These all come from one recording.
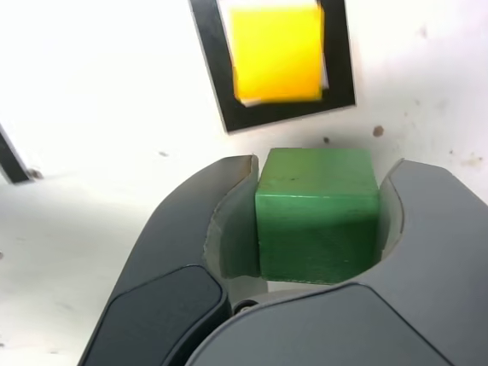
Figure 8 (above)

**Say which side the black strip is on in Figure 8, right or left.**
left

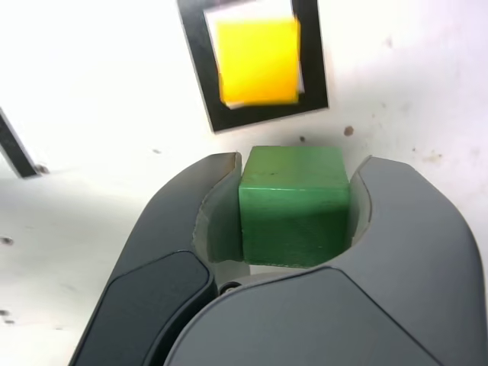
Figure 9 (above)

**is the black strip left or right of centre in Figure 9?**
left

